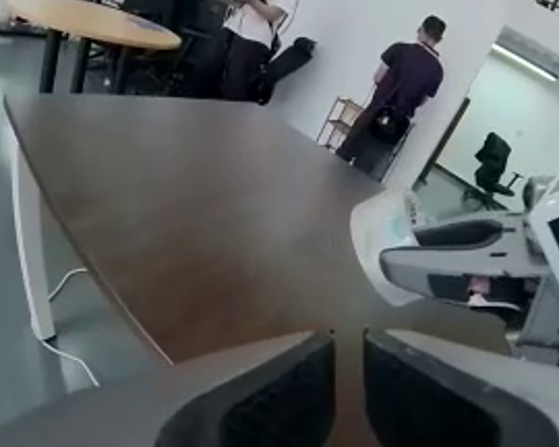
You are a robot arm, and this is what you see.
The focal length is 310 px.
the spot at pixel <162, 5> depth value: 7 ft
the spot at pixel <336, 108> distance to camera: 9 ft
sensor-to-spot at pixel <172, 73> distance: 8 ft
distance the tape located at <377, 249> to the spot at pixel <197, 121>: 2 ft
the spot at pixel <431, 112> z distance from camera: 8 ft
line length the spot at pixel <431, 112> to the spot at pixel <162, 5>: 8 ft
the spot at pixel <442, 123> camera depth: 8 ft
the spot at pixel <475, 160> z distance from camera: 15 ft
